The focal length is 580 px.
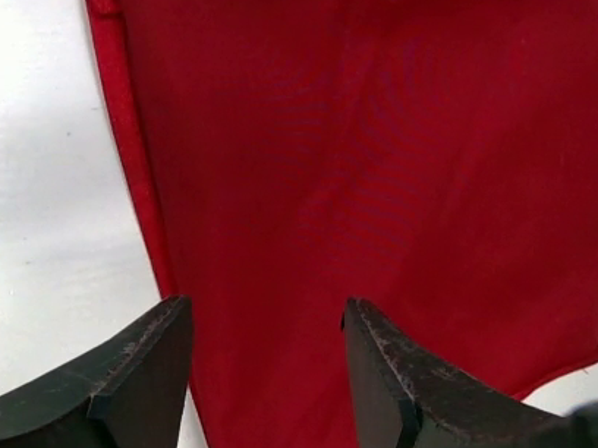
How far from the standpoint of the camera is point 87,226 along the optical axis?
19.2 cm

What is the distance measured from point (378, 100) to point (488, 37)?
0.055 metres

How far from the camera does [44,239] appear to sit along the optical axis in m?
0.188

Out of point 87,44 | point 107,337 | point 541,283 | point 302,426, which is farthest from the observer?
point 541,283

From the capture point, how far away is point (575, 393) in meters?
0.323

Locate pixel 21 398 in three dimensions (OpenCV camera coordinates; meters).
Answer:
(-0.040, 0.025, 0.081)

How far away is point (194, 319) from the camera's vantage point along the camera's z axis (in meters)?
0.207

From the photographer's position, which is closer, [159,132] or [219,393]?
[159,132]

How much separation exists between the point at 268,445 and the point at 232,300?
0.234 ft

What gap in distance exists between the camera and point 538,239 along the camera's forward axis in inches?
10.55

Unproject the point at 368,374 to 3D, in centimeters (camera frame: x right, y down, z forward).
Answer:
(1.3, 2.8, 10.7)

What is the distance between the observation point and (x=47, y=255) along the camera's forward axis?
19.0cm

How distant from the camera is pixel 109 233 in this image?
0.195m

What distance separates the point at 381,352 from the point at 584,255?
0.724 feet

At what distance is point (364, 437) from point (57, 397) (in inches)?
2.47

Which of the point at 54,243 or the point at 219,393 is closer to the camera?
the point at 54,243

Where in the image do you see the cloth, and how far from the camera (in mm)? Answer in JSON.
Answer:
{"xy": [403, 104], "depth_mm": 217}

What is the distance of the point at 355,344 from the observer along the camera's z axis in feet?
0.420
